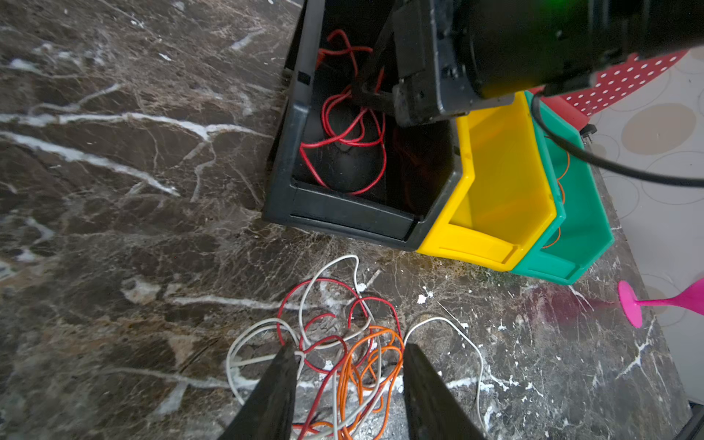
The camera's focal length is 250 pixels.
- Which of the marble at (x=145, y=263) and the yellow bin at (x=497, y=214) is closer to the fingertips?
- the marble
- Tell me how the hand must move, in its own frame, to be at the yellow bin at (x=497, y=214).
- 15.7 cm right, then 2.6 cm down, then 17.3 cm forward
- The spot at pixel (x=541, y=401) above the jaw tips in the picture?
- no
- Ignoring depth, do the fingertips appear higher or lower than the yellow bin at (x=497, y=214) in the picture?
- lower
